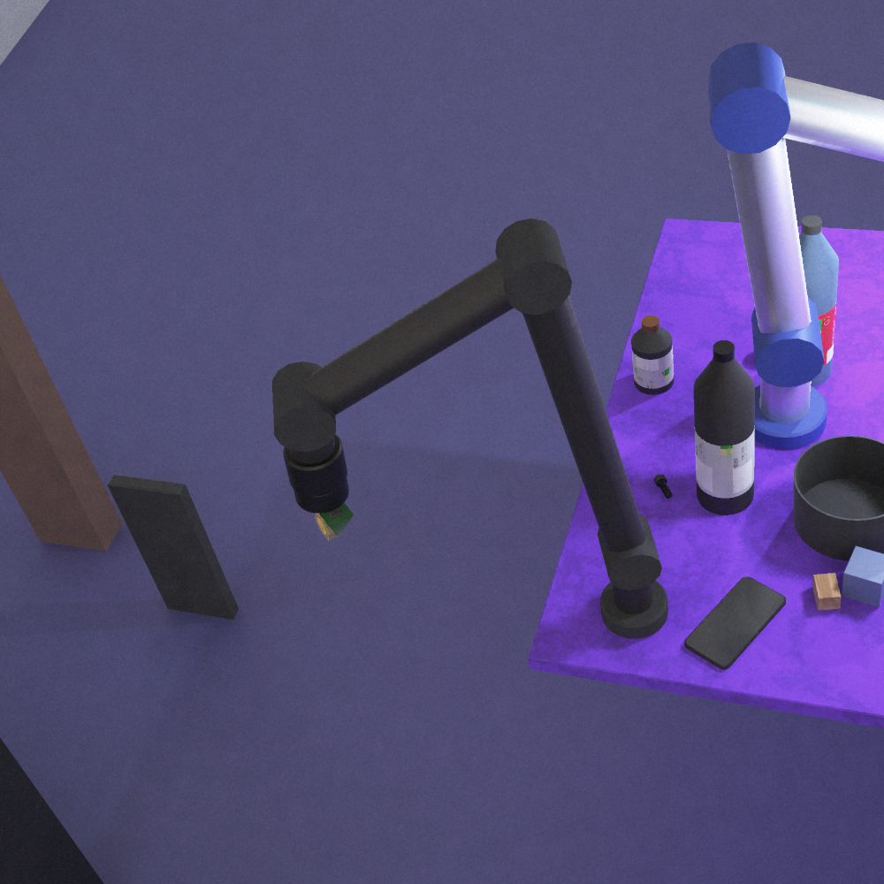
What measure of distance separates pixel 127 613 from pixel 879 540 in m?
2.000

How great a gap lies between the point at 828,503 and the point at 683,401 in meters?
0.322

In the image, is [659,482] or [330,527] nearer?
[330,527]

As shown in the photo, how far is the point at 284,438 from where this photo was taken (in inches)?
63.61

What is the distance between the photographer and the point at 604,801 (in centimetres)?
280.5

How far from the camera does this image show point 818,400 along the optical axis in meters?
2.195

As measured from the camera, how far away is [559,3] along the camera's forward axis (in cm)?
515.5

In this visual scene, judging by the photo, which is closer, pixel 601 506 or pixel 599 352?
pixel 601 506

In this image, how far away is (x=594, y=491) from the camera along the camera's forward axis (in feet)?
5.809

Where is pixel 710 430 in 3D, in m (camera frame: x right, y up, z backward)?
(0.392, 0.016, -1.984)

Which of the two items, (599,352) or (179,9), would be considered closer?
(599,352)

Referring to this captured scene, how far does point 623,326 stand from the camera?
381.8 centimetres

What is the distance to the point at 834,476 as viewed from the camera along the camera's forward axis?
2.111 meters

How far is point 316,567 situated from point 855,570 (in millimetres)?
1705

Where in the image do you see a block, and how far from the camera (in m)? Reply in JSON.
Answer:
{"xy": [864, 576], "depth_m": 1.917}

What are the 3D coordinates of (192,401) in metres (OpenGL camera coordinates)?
(-0.714, 0.115, -3.879)

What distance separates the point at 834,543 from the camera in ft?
6.526

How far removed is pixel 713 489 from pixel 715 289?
54.4 centimetres

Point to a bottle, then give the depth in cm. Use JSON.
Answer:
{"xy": [724, 433], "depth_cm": 197.7}
